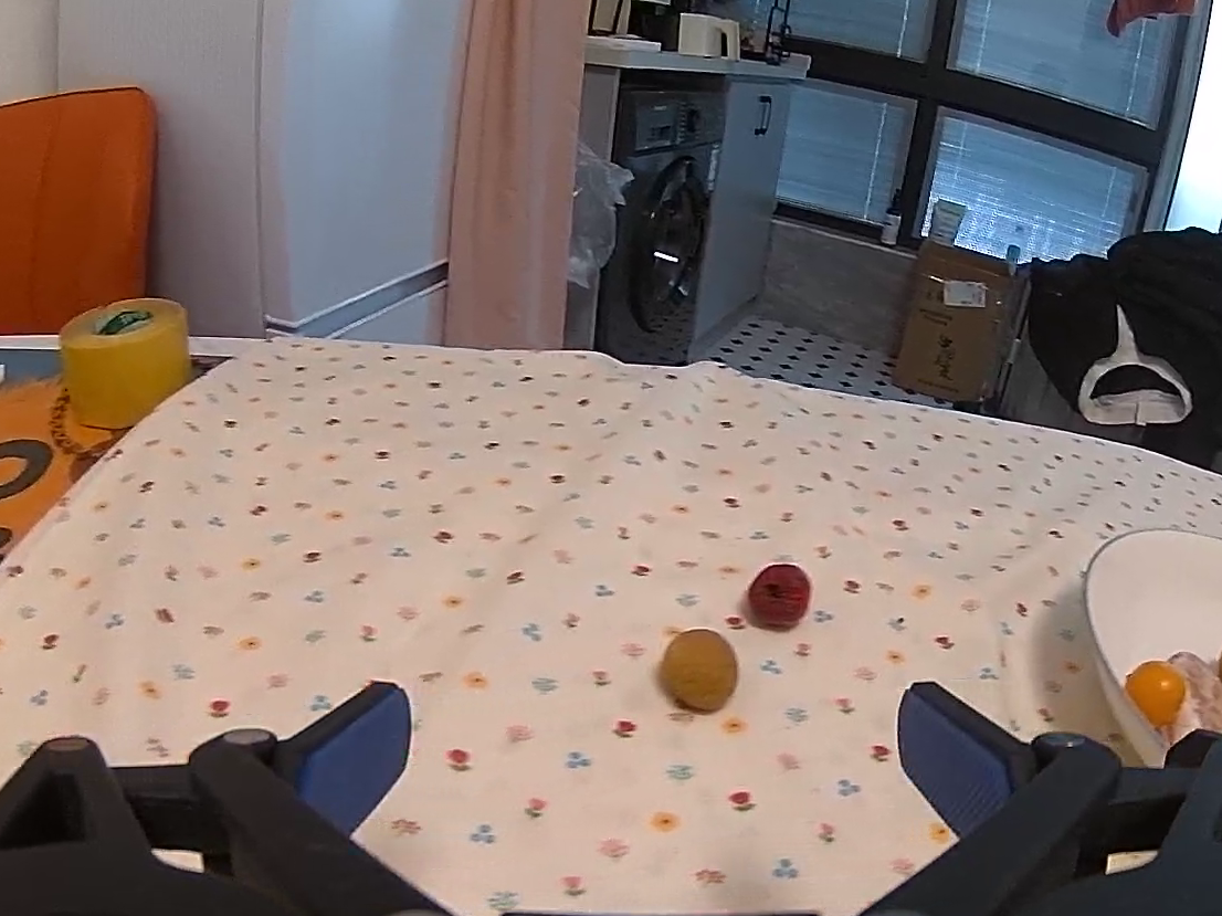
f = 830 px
If the yellow tape roll should be pushed away from the tan round fruit at column 701, row 669, do the fingers go on its right or left side in the camera image?
(A) right
(B) left
(A)
Looking from the camera, where would a wedge on the yellow tape roll stop it from drifting sideways into the tan round fruit at column 701, row 669, right or left?
(A) right
(B) left
(A)
